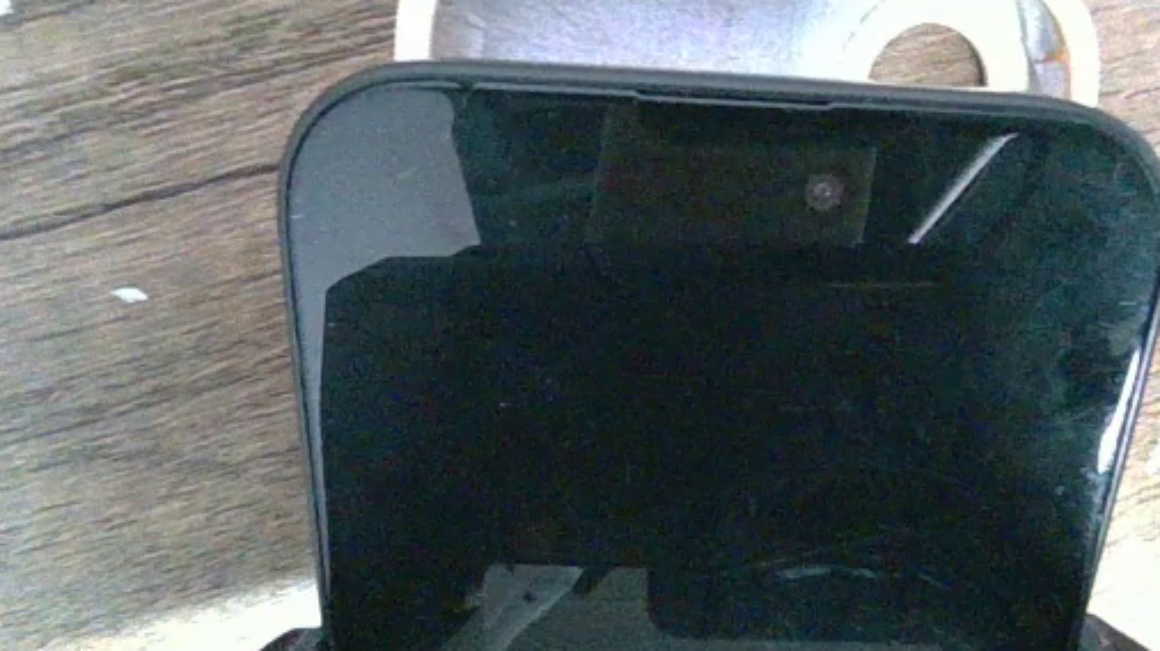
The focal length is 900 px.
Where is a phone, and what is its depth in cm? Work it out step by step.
Location: (718, 395)
Edge pixels: (315, 476), (1117, 476)
Size in pixels = 1117 − 315 = 802 px
True size ≈ 7.2 cm
Distance from the camera = focal length × true size / size in pixels = 900 × 7.2 / 802 = 8.1 cm
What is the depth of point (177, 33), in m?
0.088
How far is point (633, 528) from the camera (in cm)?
8.1
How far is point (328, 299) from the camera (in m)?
0.073
